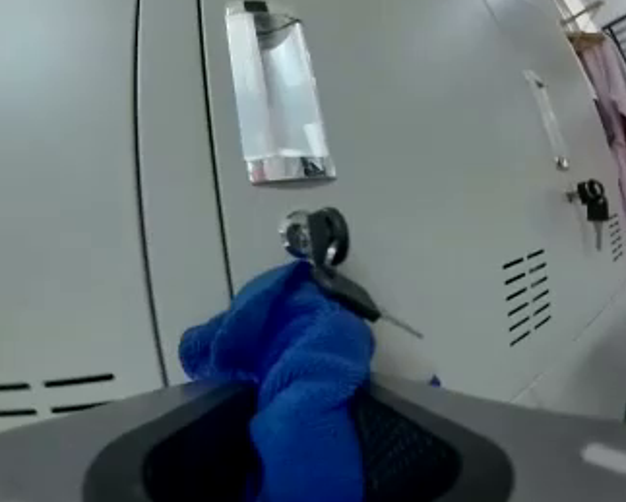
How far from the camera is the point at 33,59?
78 mm

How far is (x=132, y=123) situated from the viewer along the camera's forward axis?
0.321ft

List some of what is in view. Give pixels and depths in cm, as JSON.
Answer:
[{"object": "locker door", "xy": [433, 68], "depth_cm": 17.2}, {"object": "key", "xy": [320, 239], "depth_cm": 11.5}]

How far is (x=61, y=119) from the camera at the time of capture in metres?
0.085

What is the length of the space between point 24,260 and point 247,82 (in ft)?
0.392

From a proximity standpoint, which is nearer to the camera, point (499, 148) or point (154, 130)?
point (154, 130)

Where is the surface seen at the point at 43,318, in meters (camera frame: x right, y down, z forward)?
(-0.097, 0.027, 0.081)

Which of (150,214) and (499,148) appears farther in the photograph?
(499,148)

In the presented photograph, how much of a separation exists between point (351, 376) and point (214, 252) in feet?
0.221

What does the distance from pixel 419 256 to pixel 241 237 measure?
9.2cm

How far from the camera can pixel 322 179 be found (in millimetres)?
131

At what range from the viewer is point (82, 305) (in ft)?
0.289

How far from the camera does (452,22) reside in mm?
192

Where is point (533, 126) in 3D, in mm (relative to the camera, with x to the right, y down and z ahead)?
(205, -108, 223)

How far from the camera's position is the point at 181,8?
0.351 feet

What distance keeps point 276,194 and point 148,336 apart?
0.076m

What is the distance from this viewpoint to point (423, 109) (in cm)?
16.3

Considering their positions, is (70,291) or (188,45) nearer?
(70,291)
